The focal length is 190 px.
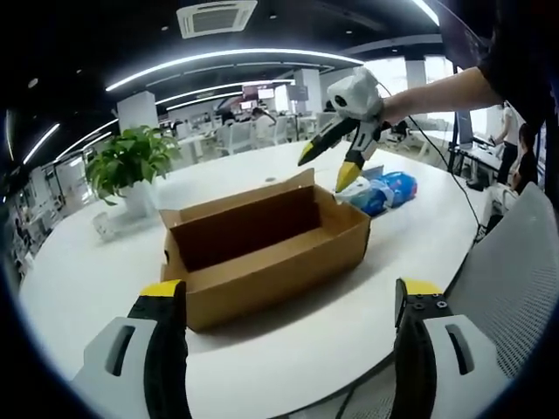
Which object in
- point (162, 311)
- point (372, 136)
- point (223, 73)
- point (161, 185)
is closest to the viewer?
point (162, 311)

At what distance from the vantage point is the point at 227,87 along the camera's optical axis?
5543 mm

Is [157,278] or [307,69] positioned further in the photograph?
[307,69]

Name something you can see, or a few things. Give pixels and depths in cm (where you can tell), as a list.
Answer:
- table [79, 288]
- blue-and-white soft pack [384, 193]: 39.5 cm
- small clear cup [106, 225]
- brown cardboard shoe box [262, 248]: 34.4 cm
- grey mesh chair [515, 278]
- potted green plant [135, 162]: 40.3 cm

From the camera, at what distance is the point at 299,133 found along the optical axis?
13.656ft

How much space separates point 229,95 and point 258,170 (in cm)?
651.5

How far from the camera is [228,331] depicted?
0.197 m

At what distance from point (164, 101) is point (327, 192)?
6972 mm

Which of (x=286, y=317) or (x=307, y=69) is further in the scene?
(x=307, y=69)

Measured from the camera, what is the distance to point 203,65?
12.014ft

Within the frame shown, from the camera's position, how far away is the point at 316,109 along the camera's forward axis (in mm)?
6177

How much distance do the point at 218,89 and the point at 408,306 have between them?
7223 millimetres

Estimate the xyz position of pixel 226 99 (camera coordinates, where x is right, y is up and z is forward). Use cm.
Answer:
(-218.5, 377.6, 571.9)

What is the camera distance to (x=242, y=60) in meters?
4.046

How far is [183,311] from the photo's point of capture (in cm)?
8.4

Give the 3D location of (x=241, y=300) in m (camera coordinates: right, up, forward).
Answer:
(-0.055, -0.118, 0.197)

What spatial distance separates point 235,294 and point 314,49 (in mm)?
5750

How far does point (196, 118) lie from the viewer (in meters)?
5.555
